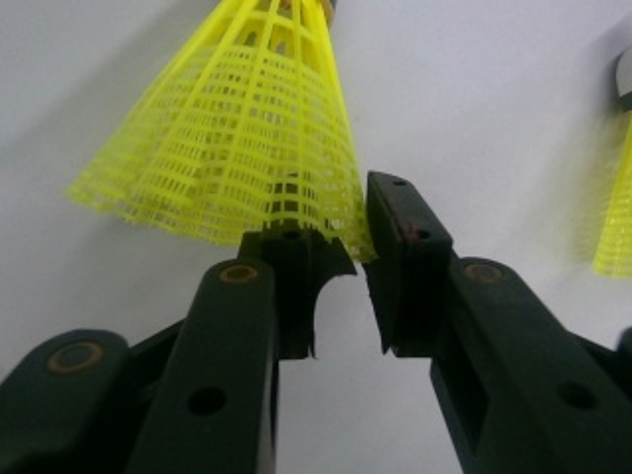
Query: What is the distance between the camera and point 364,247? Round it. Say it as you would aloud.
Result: Nine centimetres.
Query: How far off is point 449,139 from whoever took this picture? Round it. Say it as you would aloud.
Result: Fourteen centimetres.
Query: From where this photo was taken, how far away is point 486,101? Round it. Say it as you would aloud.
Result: Fourteen centimetres.
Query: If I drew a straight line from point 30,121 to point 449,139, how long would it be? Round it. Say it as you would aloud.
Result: Twelve centimetres.
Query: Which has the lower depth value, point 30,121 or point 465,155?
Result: Point 30,121.
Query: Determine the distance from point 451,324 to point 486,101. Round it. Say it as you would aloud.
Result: Ten centimetres.
